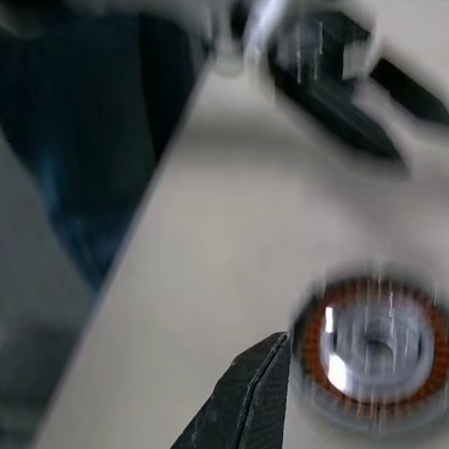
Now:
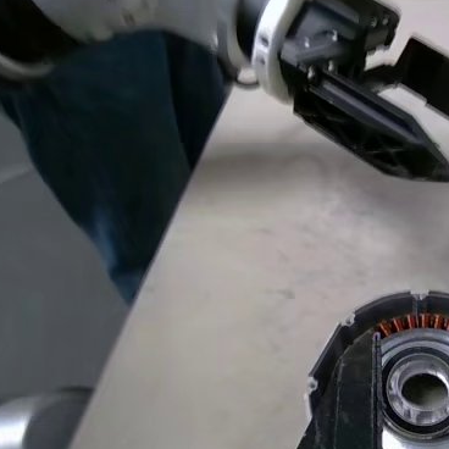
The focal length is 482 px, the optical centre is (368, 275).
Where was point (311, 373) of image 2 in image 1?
[291, 330]
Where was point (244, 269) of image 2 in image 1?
[227, 237]
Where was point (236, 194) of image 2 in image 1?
[219, 168]
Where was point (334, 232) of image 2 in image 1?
[307, 215]
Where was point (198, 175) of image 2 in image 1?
[183, 144]
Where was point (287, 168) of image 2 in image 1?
[266, 150]
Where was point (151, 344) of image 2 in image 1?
[144, 294]
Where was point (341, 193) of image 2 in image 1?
[314, 180]
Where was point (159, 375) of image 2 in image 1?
[152, 321]
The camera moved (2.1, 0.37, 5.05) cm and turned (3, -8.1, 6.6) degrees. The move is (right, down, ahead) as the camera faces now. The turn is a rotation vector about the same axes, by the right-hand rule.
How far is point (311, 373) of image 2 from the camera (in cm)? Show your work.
Match in image 1: (291, 330)
Lens distortion: small
Corrected for the turn = (291, 330) rotated by (-3, 8.1, -6.6) degrees = (368, 360)
Parallax in x = 368 - 311 = 57 px
Pixels from centre = 368 - 368 = 0 px
Depth = (focal length * move right - pixels from centre * move ahead) / parallax = (482 * 2.1 - 0 * 5.05) / 57 = (1012.2 - 0) / 57 = 1012.2 / 57 = 17.8 cm
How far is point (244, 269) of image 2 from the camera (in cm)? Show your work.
Match in image 1: (227, 237)
Lens distortion: small
Corrected for the turn = (227, 237) rotated by (-3, 8.1, -6.6) degrees = (297, 275)
Parallax in x = 297 - 244 = 53 px
Pixels from centre = 297 - 368 = -71 px
Depth = (focal length * move right - pixels from centre * move ahead) / parallax = (482 * 2.1 - (-71) * 5.05) / 53 = (1012.2 - (-358.55)) / 53 = 1370.75 / 53 = 25.9 cm
